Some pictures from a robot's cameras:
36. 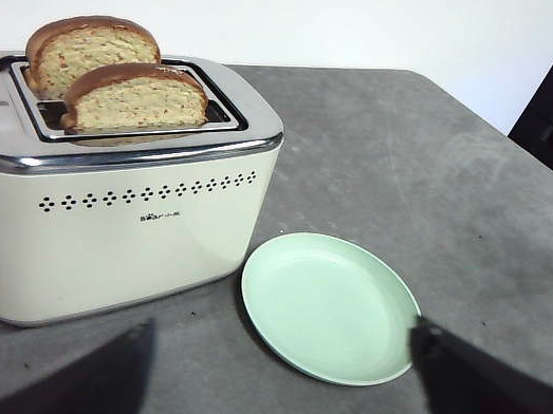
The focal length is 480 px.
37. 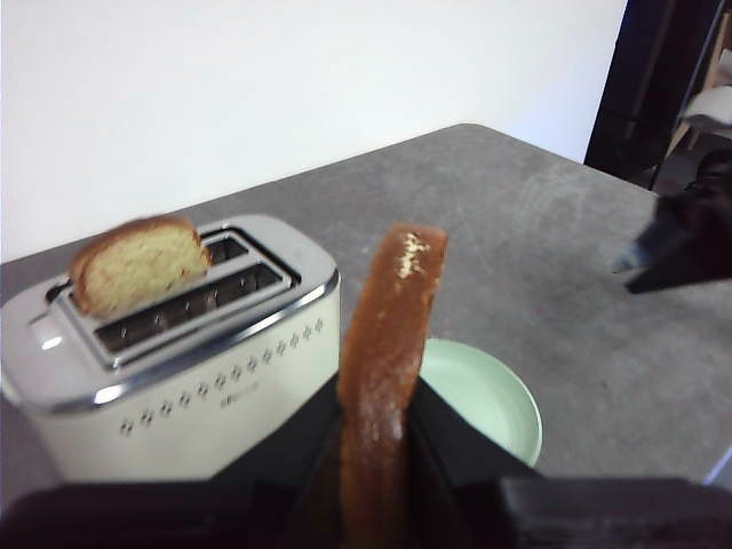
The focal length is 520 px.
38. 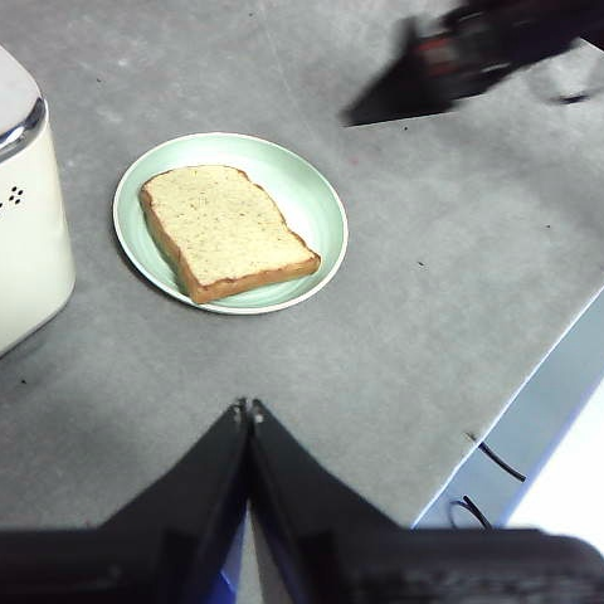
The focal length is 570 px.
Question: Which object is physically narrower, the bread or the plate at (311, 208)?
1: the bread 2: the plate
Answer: 1

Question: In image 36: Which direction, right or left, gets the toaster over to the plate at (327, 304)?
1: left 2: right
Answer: 2

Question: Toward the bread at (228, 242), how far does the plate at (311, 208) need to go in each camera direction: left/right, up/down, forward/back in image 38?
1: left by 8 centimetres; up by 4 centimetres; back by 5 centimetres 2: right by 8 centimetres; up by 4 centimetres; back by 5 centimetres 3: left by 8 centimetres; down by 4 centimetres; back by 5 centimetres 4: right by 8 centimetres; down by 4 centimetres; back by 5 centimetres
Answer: 3

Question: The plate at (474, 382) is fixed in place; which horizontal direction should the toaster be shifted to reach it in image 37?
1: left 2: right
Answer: 2

